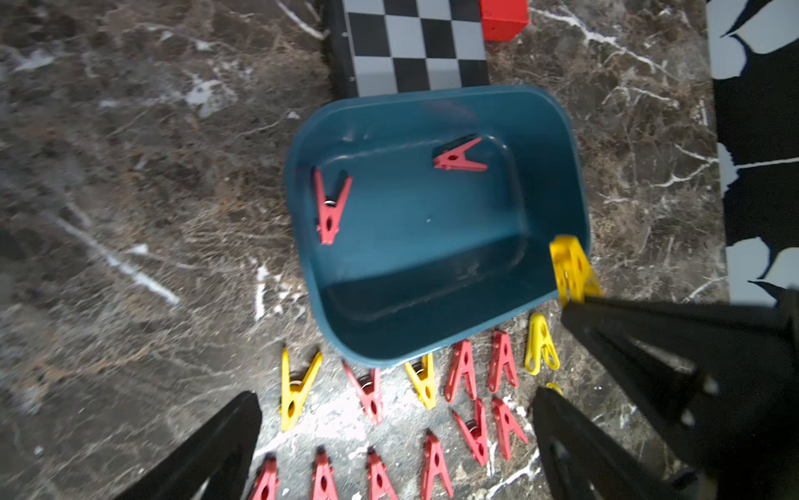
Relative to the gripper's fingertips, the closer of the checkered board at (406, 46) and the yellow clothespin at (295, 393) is the yellow clothespin.
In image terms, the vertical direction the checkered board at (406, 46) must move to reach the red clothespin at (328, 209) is down.
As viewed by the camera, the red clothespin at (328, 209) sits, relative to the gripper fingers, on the left.
